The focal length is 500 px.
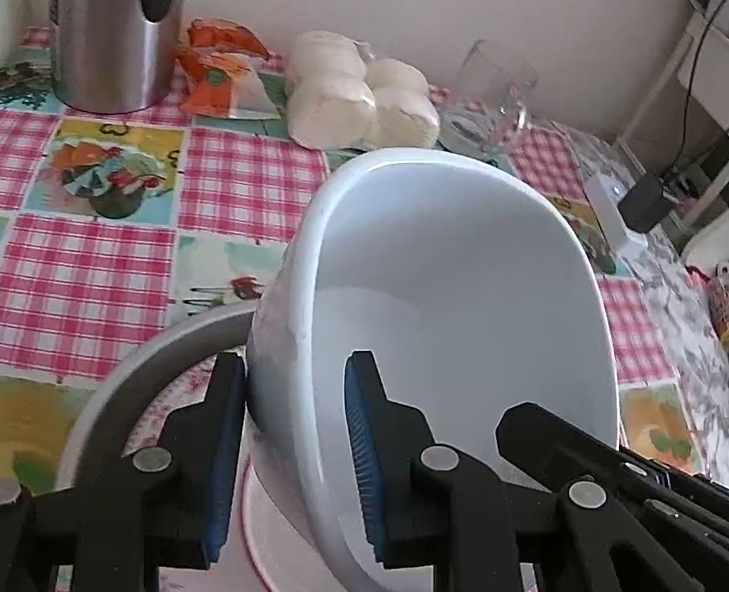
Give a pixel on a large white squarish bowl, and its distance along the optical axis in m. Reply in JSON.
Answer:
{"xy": [448, 300], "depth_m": 0.168}

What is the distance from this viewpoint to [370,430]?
92 mm

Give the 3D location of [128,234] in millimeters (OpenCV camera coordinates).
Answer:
(-168, -42, 321)

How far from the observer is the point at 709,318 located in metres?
0.556

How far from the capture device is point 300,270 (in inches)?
3.44

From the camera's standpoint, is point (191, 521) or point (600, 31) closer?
point (191, 521)

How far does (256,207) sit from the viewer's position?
0.377m

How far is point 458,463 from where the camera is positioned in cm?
8.0

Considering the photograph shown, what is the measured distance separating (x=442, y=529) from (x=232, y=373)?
0.187 feet

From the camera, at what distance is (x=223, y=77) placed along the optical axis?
39.7 cm

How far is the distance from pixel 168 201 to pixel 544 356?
301 millimetres

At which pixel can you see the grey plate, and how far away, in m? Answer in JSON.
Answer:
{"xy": [135, 372], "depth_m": 0.214}

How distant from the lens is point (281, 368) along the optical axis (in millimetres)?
86

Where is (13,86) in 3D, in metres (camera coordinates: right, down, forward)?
(-0.338, -0.199, 0.357)

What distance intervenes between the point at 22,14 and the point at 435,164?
1.488 ft

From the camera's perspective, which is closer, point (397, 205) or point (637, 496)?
point (637, 496)

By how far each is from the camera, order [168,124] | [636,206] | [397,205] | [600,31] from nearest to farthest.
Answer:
[397,205] < [168,124] < [636,206] < [600,31]

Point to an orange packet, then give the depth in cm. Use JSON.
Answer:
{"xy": [223, 67], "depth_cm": 40.2}

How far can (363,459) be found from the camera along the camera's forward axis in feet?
0.299

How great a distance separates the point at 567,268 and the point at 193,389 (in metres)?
0.175
